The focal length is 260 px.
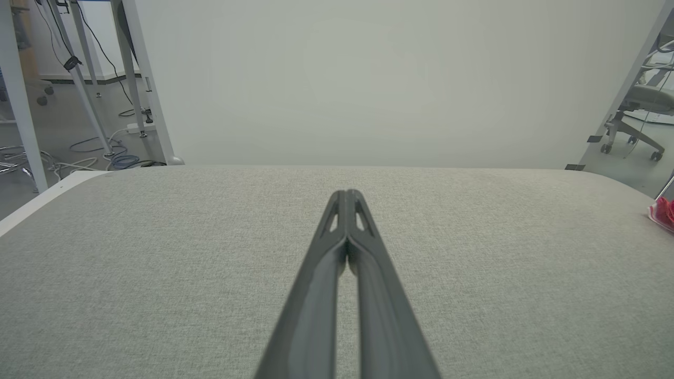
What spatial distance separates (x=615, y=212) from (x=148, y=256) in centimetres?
66.4

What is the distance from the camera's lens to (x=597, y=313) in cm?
23.4

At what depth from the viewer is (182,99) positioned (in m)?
0.634

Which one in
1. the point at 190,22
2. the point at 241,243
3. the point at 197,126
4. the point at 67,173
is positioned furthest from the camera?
the point at 67,173

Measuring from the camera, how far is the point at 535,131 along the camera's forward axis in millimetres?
684

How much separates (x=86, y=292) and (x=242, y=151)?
0.519 m

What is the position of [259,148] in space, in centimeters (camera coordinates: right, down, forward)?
(-20.9, -8.5, 70.5)

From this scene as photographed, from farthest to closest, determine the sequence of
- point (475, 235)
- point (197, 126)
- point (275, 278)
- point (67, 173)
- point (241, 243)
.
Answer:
point (67, 173), point (197, 126), point (475, 235), point (241, 243), point (275, 278)

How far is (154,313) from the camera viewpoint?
0.700 ft

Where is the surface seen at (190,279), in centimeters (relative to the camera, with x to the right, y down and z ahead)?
(-13.9, 9.6, 24.2)

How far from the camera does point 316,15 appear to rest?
54.1 cm

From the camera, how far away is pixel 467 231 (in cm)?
32.1

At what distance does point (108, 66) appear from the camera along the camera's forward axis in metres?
2.332

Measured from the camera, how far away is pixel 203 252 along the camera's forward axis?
10.69 inches

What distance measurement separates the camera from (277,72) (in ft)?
1.975

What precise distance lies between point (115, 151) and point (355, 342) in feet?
5.102

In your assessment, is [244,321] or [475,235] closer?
[244,321]

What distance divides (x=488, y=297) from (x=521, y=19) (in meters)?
0.610

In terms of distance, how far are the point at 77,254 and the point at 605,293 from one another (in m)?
0.562

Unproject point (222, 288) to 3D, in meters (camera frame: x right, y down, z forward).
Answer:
(-0.105, 0.102, 0.237)

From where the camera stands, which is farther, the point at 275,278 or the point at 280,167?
the point at 280,167

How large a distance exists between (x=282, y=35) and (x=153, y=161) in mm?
988
